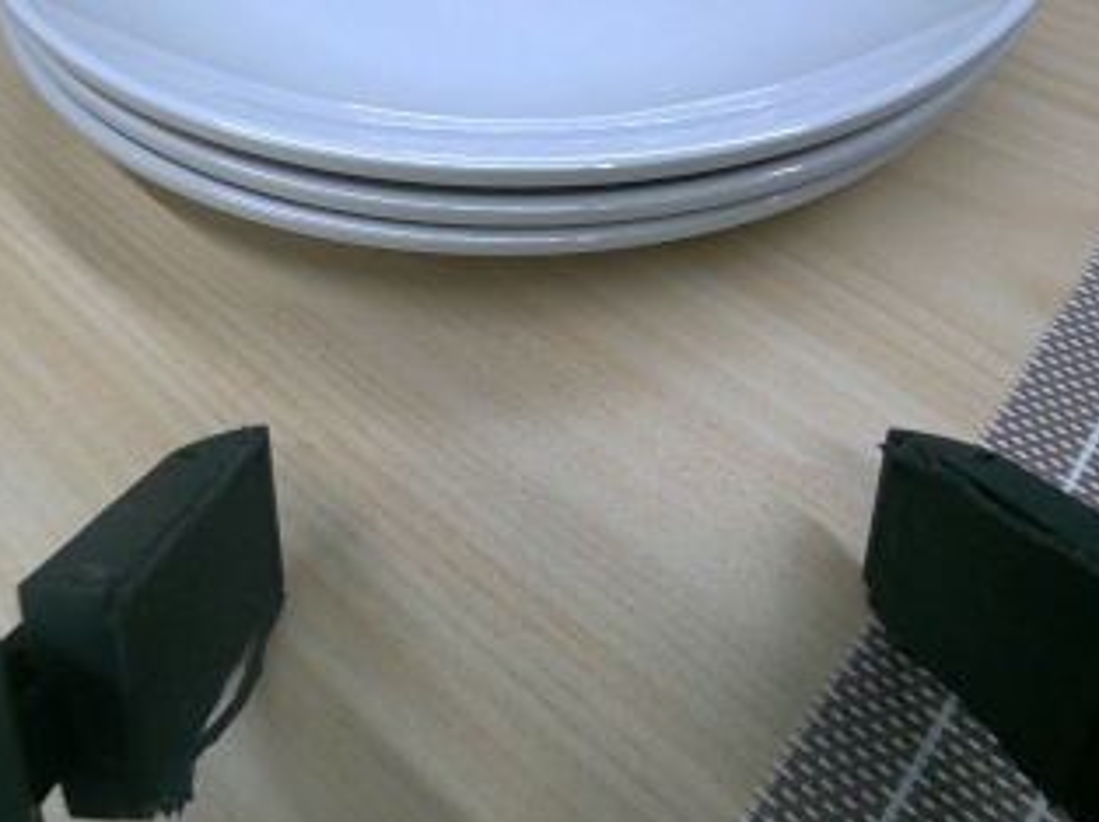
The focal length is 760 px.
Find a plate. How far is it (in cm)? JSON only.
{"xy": [509, 96], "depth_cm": 14.3}
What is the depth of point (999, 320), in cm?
12.3
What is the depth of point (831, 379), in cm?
11.7
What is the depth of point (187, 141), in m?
0.107
